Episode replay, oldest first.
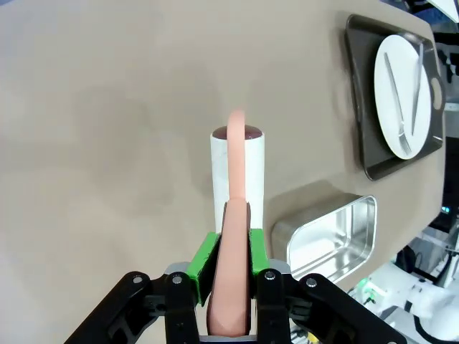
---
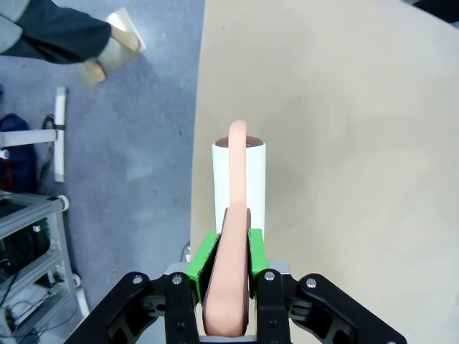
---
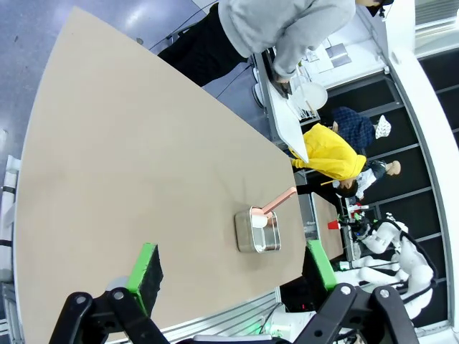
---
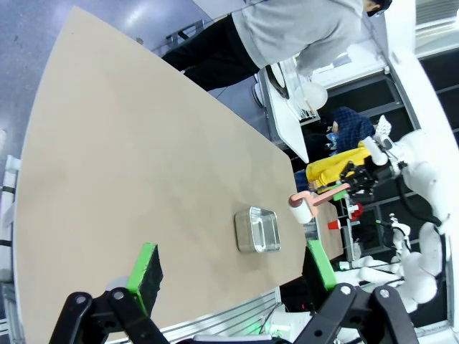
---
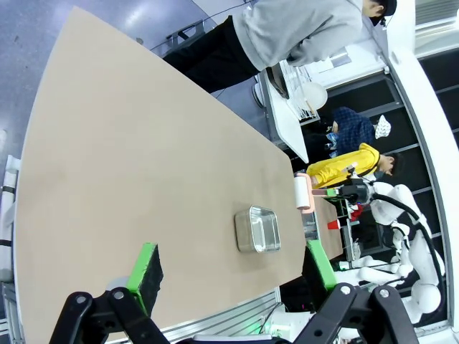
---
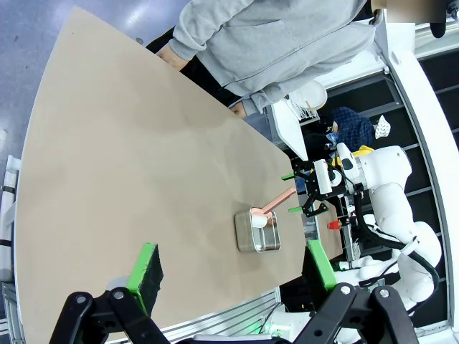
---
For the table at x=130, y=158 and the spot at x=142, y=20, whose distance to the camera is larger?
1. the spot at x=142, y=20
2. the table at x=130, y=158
1.
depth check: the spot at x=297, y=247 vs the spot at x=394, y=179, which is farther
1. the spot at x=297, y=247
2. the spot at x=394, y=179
1.
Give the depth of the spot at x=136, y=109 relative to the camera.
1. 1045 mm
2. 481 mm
2.
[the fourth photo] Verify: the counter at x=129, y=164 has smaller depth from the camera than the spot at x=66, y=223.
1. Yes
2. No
2.
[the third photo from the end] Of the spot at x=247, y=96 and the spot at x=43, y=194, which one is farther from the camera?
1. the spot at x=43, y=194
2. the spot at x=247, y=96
2.
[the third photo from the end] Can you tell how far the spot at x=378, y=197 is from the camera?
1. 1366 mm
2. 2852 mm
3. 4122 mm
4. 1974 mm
3.
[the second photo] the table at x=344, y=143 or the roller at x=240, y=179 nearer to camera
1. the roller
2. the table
1.
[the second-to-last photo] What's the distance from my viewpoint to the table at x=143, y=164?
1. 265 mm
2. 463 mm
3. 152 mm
2.
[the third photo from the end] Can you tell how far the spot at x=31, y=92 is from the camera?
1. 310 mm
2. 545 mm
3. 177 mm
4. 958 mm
4.
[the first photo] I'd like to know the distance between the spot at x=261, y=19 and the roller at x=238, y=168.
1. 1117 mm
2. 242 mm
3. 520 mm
2.
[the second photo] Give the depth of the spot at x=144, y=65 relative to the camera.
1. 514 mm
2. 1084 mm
2.
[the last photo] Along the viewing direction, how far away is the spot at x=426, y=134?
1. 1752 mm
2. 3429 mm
2.
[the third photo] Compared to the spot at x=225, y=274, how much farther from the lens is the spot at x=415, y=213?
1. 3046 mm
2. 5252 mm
1.
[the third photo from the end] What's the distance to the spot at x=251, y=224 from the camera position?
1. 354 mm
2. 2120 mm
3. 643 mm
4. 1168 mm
3.
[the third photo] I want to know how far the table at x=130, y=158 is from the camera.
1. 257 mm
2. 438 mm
2.
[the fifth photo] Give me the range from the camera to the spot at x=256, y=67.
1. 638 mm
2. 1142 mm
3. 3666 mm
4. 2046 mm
2.
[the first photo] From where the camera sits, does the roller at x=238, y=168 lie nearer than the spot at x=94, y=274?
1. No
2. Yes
2.
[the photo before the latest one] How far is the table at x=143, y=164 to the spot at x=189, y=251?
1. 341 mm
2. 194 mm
2.
